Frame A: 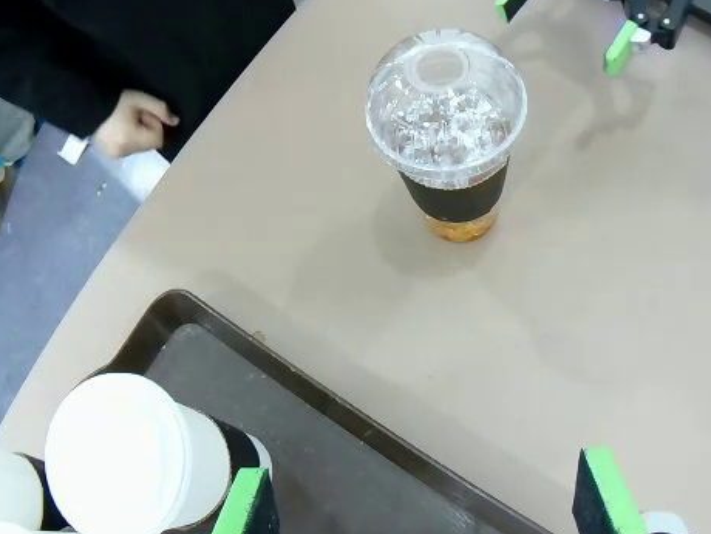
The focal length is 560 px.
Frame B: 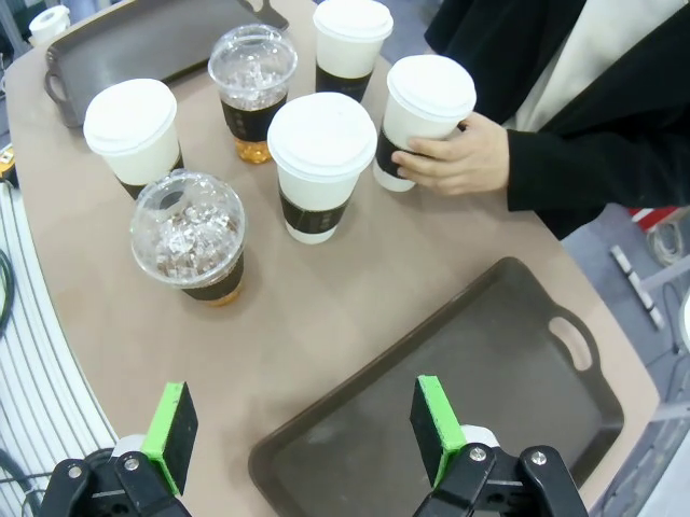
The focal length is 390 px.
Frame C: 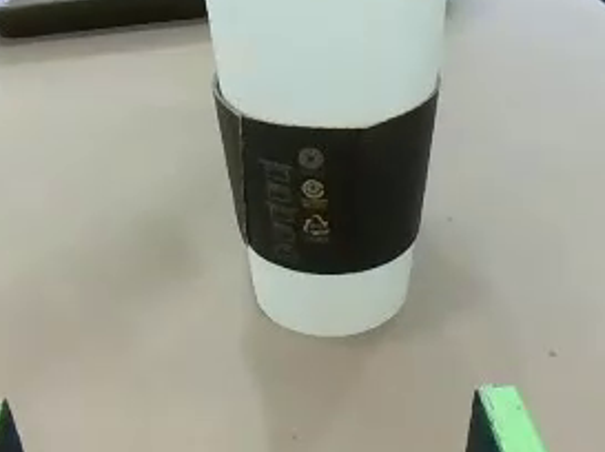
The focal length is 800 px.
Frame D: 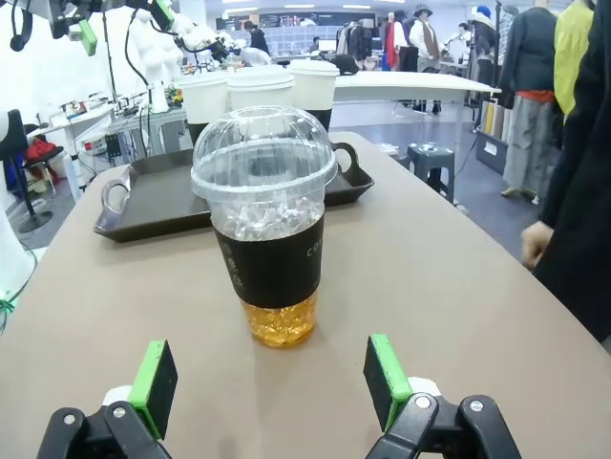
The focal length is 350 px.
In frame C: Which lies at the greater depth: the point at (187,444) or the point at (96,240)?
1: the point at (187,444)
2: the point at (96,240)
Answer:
2
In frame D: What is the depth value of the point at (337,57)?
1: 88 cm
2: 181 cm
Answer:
2
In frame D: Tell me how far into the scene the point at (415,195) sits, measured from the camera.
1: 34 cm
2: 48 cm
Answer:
2
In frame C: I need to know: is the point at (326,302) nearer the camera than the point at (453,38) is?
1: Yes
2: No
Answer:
1
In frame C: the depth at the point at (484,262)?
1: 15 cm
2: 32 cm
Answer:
2
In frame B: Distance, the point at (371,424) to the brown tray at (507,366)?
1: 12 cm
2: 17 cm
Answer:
2
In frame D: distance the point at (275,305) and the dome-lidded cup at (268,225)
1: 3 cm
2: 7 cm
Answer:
2
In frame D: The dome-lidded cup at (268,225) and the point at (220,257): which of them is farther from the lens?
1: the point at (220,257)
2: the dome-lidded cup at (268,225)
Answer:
1
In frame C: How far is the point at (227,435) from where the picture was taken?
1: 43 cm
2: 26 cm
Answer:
2
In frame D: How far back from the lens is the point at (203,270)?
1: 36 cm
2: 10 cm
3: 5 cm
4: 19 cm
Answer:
1
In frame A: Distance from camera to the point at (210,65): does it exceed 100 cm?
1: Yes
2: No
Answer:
2
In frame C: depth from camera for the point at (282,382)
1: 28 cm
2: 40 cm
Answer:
1
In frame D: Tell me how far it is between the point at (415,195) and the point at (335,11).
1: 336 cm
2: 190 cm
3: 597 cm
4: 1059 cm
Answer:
3
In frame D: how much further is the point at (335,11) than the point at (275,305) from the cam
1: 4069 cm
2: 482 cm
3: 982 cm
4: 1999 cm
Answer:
2
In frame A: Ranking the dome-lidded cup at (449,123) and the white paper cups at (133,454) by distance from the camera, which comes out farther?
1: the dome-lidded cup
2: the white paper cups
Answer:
1
